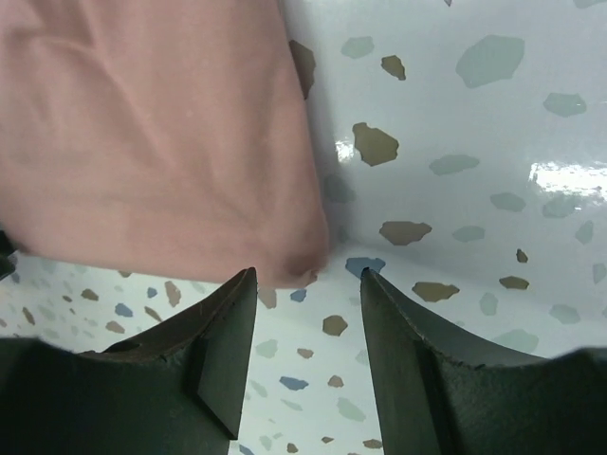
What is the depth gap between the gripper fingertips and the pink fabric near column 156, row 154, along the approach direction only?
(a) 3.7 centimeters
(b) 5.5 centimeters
(b) 5.5 centimeters
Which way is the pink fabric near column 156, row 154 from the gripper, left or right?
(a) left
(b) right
(a) left
